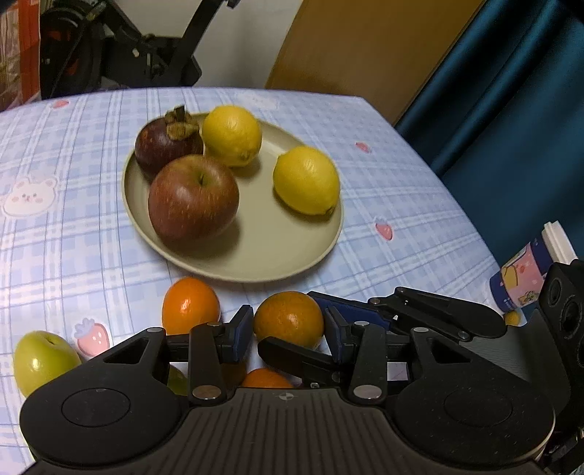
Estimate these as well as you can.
> Out of the round orange mandarin near [288, 319] and pixel [429, 349], which is closer in?
pixel [429, 349]
> Measured from the camera, is the blue checked tablecloth near [402, 205] farther than the dark mangosteen near [166, 144]? True or false?
true
> Depth ordering question: the red apple near [193, 197] in front of the beige round plate near [292, 252] relative to the camera? True or false?
true
> What's the camera's distance to pixel [324, 358]?
about 12 centimetres
> depth check: pixel [312, 397] beyond pixel [515, 191]? True or false?
false
> From where the camera sits, does pixel [148, 147] lie nearer than pixel [429, 72]? True or false?
true
> If you measured straight from the blue checked tablecloth near [402, 205] to the red apple near [193, 197] with a ruler, what would you get?
about 27 centimetres
> Is the gap between the camera and pixel [157, 122] smaller than 30 centimetres? True or false?
true
